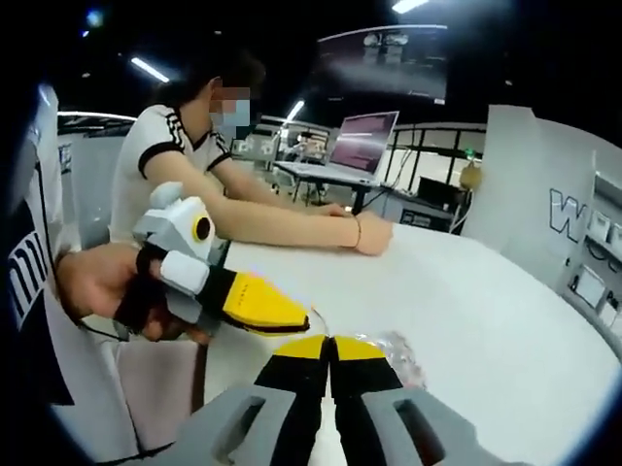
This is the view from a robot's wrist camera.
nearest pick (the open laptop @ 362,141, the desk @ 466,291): desk
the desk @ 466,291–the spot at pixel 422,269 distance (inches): 4.4
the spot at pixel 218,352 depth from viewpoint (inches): 5.4
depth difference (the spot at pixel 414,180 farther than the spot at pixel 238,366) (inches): 152.0
